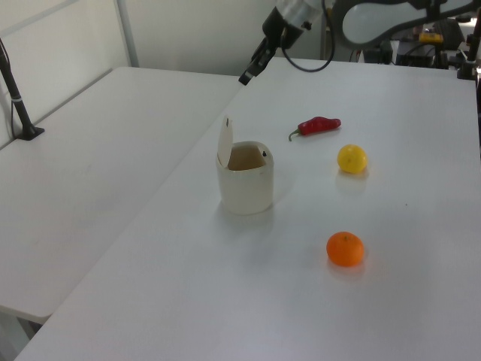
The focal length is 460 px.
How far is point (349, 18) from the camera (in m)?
0.756
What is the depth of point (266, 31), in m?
0.906
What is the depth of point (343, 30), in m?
0.771
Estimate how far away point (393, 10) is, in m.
0.745
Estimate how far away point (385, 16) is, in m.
0.749
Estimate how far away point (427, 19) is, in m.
0.751
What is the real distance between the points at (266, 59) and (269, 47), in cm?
2.8
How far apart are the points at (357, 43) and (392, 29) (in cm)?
6.0
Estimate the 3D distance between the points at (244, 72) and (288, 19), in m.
0.170
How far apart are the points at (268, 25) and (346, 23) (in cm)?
19.0
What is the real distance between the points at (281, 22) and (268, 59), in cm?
9.0
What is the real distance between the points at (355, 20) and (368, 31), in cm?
3.0
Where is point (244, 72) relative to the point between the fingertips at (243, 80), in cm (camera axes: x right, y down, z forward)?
0.3, -1.3, -2.2
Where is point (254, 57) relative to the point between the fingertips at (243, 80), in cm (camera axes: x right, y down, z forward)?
2.3, -3.6, -6.0
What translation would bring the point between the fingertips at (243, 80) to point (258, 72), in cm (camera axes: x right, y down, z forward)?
3.1, -0.2, -7.1
